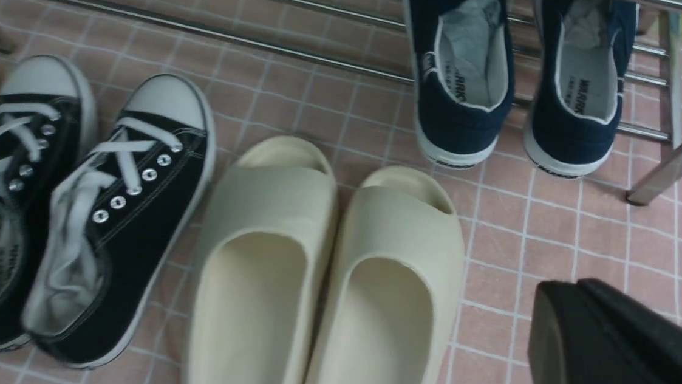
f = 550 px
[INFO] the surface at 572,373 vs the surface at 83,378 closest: The surface at 572,373
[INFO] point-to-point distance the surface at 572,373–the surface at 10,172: 47.5 cm
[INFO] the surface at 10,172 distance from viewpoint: 45.0 cm
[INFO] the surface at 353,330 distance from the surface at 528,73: 34.3 cm
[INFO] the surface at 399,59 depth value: 60.2 cm
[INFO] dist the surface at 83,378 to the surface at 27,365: 4.9 cm
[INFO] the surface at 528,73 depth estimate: 60.1 cm
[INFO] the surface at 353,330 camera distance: 45.6 cm
